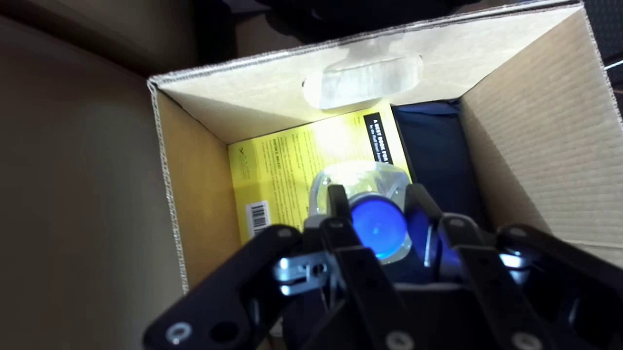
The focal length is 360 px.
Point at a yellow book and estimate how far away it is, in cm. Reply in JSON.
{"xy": [278, 161], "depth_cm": 43.9}
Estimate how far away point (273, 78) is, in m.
0.27
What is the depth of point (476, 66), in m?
0.34
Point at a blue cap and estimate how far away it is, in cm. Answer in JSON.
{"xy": [379, 224], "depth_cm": 15.9}
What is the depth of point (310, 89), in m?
0.31
